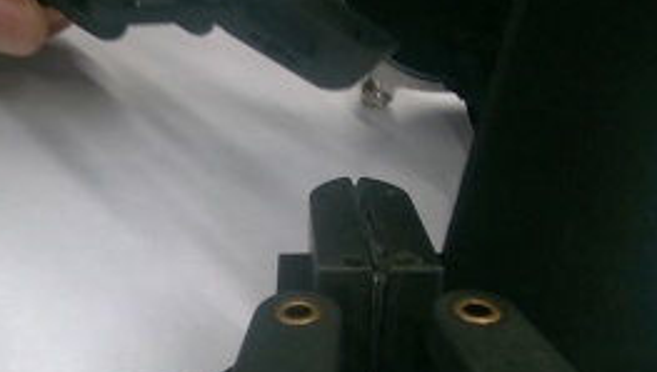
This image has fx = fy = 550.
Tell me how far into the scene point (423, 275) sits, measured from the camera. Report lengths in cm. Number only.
7.3
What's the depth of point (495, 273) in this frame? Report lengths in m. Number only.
0.089
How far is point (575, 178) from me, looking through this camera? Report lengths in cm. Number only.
9.4
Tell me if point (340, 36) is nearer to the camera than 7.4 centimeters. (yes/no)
no
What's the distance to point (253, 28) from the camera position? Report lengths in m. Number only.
0.133
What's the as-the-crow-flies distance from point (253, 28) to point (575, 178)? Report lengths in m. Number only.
0.081
